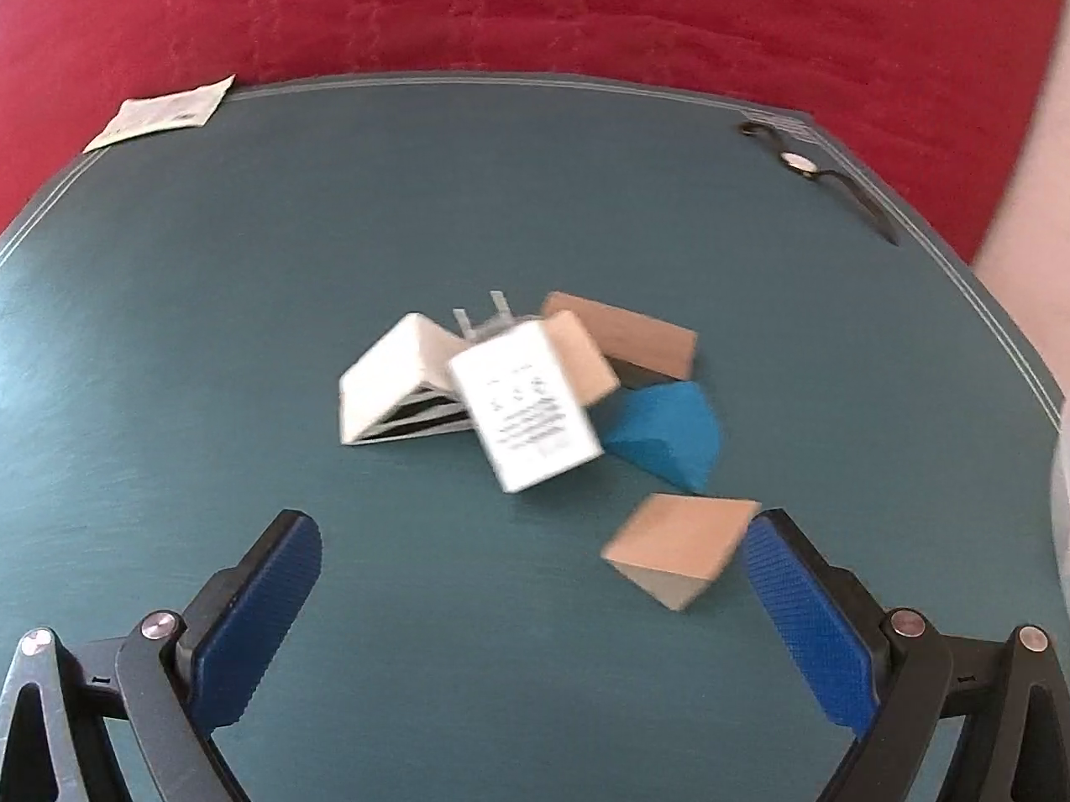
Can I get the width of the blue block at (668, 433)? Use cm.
Approximately 4 cm
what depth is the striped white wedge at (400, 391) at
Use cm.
Approximately 15 cm
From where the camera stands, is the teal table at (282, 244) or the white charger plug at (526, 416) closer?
The white charger plug
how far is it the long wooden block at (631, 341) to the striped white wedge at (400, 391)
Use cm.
Approximately 9 cm
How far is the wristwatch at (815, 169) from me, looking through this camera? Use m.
Approximately 0.36 m
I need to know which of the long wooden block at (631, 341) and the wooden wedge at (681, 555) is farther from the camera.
The long wooden block
